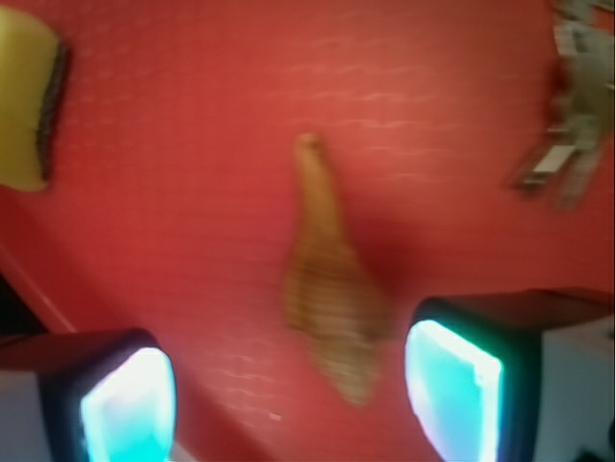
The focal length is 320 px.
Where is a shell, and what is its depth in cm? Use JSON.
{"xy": [326, 289], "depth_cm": 8.8}
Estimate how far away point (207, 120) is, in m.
0.11
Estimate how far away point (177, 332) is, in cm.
12.7
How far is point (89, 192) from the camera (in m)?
0.12
